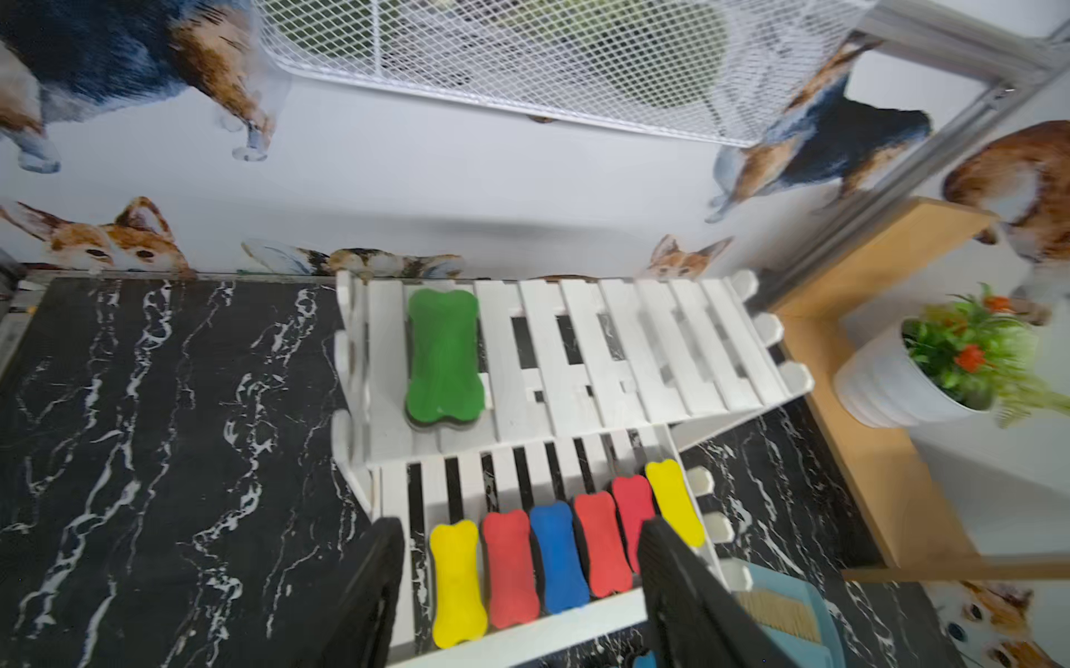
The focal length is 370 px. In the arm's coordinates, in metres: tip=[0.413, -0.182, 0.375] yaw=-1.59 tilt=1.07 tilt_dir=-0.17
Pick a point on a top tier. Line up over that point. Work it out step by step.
Top tier: pixel (603, 355)
Where the gripper would land: (444, 572)
Gap right in the image ≈ 0.075 m
Gap up in the image ≈ 0.105 m
Image right, in the arm's axes = (cos(yaw), sin(yaw)) = (cos(-1.59), sin(-1.59)) = (-0.019, -1.000)
Image up, in the arm's axes = (-sin(yaw), cos(yaw)) = (1.000, -0.019)
Move = gap right · image right + gap up · image up = 0.075 · (-0.019, -1.000) + 0.105 · (1.000, -0.019) = (0.104, -0.077) m
New position = tip + move = (0.413, -0.182) + (0.104, -0.077) = (0.517, -0.259) m
Distance to move = √(0.104² + (-0.077)²) = 0.129 m
Lined up before the move (within 0.02 m)? 0.129 ≥ 0.02, so no
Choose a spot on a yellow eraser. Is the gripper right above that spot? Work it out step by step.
Yellow eraser: pixel (455, 539)
Where the gripper would land: (444, 572)
Gap right in the image ≈ 0.005 m
Gap up in the image ≈ 0.020 m
Image right, in the arm's axes = (cos(yaw), sin(yaw)) = (cos(-1.59), sin(-1.59)) = (-0.019, -1.000)
Image up, in the arm's axes = (-sin(yaw), cos(yaw)) = (1.000, -0.019)
Move = gap right · image right + gap up · image up = 0.005 · (-0.019, -1.000) + 0.020 · (1.000, -0.019) = (0.020, -0.005) m
New position = tip + move = (0.413, -0.182) + (0.020, -0.005) = (0.433, -0.187) m
Distance to move = √(0.020² + (-0.005)²) = 0.021 m
Lined up (within 0.02 m)? 0.021 ≥ 0.02, so no
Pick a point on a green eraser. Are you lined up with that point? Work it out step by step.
Green eraser: pixel (443, 395)
Where the gripper would land: (444, 572)
Gap right in the image ≈ -0.022 m
Gap up in the image ≈ 0.062 m
Image right, in the arm's axes = (cos(yaw), sin(yaw)) = (cos(-1.59), sin(-1.59)) = (-0.019, -1.000)
Image up, in the arm's axes = (-sin(yaw), cos(yaw)) = (1.000, -0.019)
Move = gap right · image right + gap up · image up = -0.022 · (-0.019, -1.000) + 0.062 · (1.000, -0.019) = (0.062, 0.021) m
New position = tip + move = (0.413, -0.182) + (0.062, 0.021) = (0.475, -0.161) m
Distance to move = √(0.062² + 0.021²) = 0.065 m
Lined up (within 0.02 m)? 0.065 ≥ 0.02, so no
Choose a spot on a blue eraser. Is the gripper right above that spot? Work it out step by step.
Blue eraser: pixel (566, 592)
Where the gripper would land: (444, 572)
Gap right in the image ≈ 0.090 m
Gap up in the image ≈ -0.011 m
Image right, in the arm's axes = (cos(yaw), sin(yaw)) = (cos(-1.59), sin(-1.59)) = (-0.019, -1.000)
Image up, in the arm's axes = (-sin(yaw), cos(yaw)) = (1.000, -0.019)
Move = gap right · image right + gap up · image up = 0.090 · (-0.019, -1.000) + (-0.011) · (1.000, -0.019) = (-0.013, -0.090) m
New position = tip + move = (0.413, -0.182) + (-0.013, -0.090) = (0.400, -0.272) m
Distance to move = √((-0.013)² + (-0.090)²) = 0.091 m
Lined up (within 0.02 m)? 0.091 ≥ 0.02, so no
